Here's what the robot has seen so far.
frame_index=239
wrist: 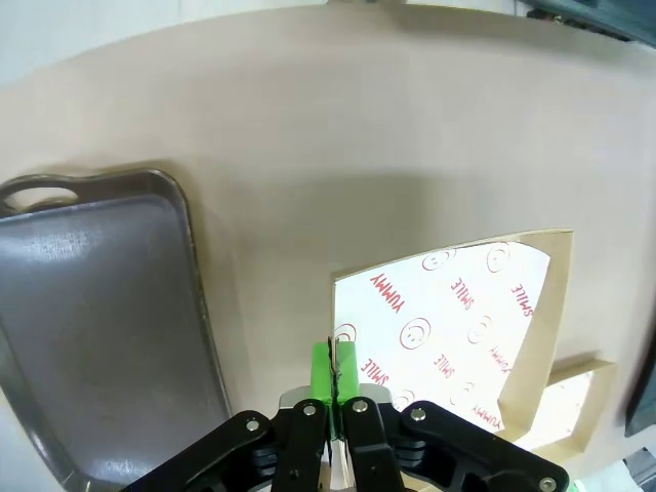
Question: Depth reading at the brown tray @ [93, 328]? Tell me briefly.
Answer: 0.282 m from the camera.

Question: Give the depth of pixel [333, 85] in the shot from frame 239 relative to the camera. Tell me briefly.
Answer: Depth: 0.238 m.

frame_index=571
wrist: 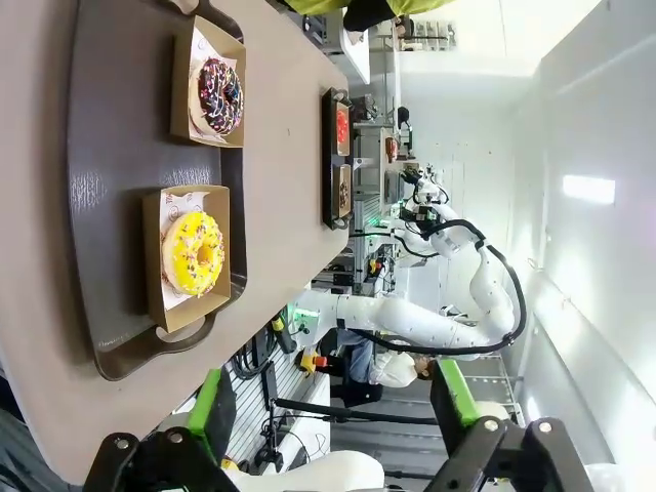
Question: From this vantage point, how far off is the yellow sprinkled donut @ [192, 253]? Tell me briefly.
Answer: Its depth is about 0.385 m.

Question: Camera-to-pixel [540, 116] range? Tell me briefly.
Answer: About 3.640 m from the camera.

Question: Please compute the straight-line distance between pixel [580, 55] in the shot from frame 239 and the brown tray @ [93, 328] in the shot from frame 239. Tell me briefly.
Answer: Close to 0.489 m.

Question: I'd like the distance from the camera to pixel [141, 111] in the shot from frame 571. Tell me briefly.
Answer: It's about 0.324 m away.

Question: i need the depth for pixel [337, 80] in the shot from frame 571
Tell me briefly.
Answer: Estimated at 1.050 m.

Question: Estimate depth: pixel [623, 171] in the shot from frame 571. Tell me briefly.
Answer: The depth is 2.139 m.

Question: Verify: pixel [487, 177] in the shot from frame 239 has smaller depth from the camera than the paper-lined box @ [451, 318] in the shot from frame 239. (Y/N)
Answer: N.

